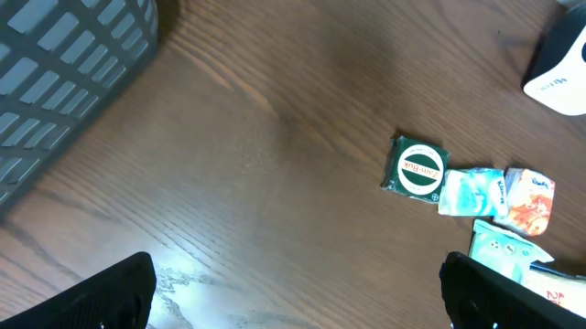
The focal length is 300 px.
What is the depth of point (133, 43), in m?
0.252
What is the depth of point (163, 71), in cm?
32.3
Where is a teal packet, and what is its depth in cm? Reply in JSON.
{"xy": [501, 250], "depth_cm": 34.5}
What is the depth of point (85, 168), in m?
0.304
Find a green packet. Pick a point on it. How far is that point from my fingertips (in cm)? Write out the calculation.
Where the fingertips would meet: at (292, 270), depth ≈ 9.5 cm
Green packet: at (416, 165), depth ≈ 33.0 cm
Forward = object depth - fingertip depth = 33.0 - 9.5 = 23.5 cm
Right of the fingertips ≈ 13.5 cm
Down from the fingertips ≈ -3.3 cm
Distance = √(forward² + right² + down²) = √(23.5² + 13.5² + (-3.3)²) = 27.3 cm
